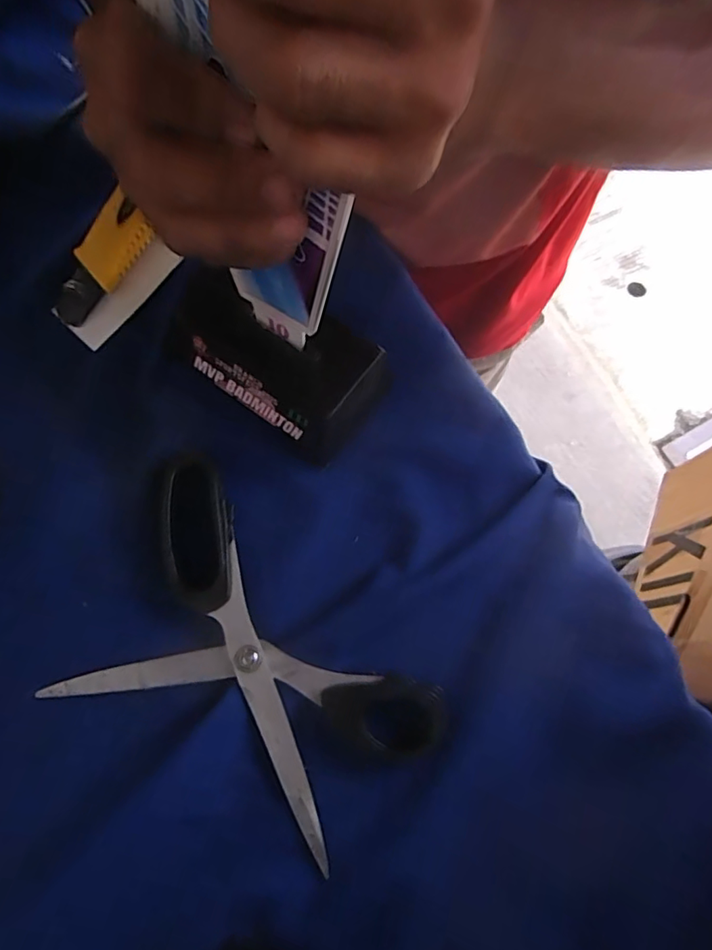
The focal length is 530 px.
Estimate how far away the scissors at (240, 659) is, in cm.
27.3
